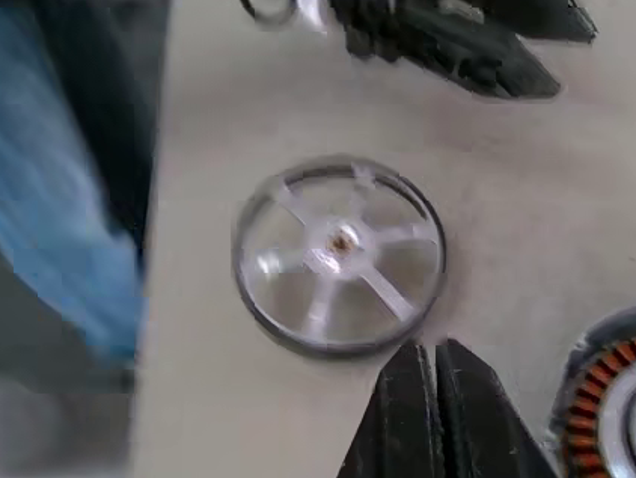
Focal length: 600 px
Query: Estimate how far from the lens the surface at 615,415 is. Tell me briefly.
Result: The camera sees the surface at 615,415 at a depth of 16.6 centimetres.
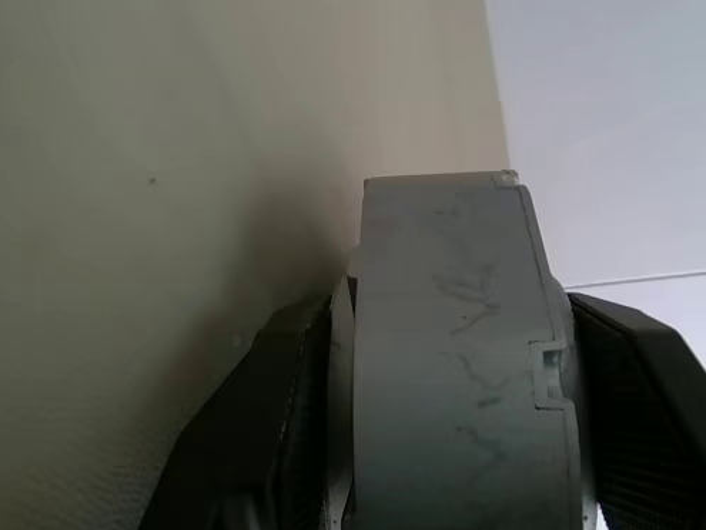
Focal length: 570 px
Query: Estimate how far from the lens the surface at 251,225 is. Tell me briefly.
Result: The camera sees the surface at 251,225 at a depth of 10.6 centimetres.
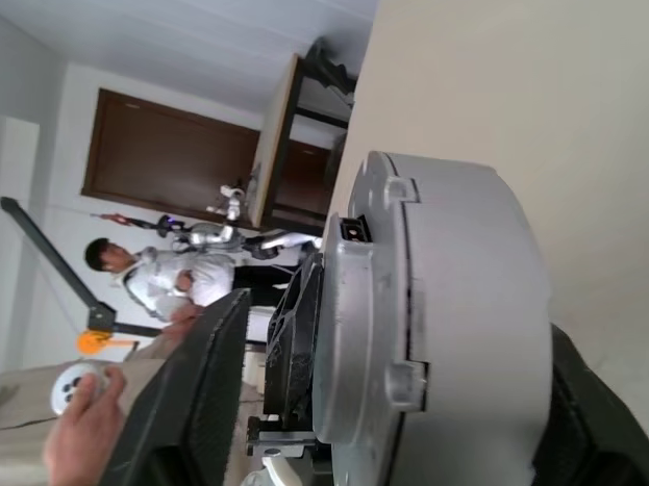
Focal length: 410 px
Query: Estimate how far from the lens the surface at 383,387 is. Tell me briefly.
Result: The camera sees the surface at 383,387 at a depth of 6.6 centimetres.
